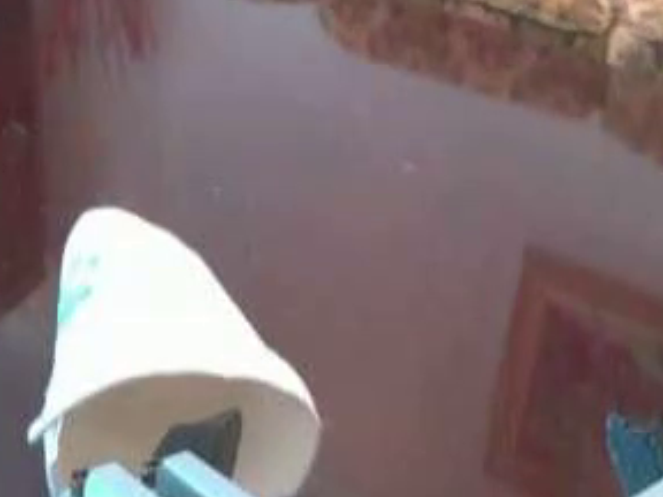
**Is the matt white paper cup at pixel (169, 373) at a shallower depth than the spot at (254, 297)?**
yes

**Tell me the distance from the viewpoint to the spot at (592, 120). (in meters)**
0.57 meters

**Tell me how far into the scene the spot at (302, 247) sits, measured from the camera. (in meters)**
0.39 meters

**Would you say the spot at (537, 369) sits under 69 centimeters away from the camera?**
yes

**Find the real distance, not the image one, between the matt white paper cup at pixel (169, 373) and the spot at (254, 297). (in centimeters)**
16 centimeters

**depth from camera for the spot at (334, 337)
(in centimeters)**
35 centimeters

